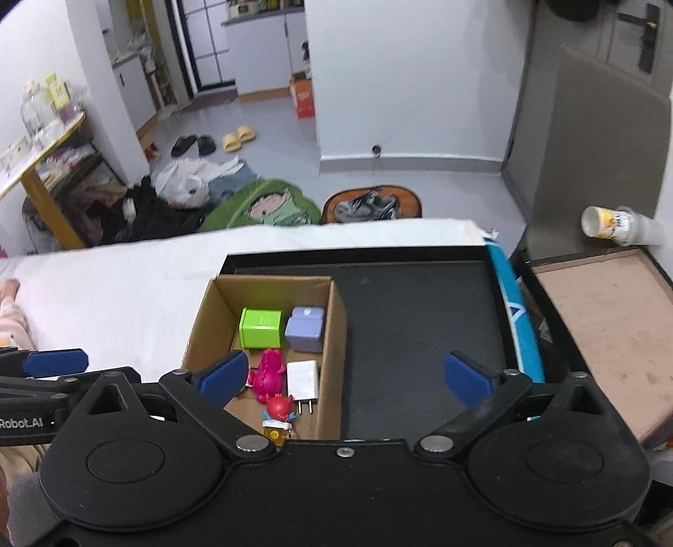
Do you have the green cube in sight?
yes
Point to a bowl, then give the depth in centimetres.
not visible
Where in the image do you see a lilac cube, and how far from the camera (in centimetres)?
(305, 329), 37.4cm
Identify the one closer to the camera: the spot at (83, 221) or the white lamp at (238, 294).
no white lamp visible
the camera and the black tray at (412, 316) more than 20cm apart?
yes
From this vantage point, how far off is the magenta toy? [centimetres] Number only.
35.7
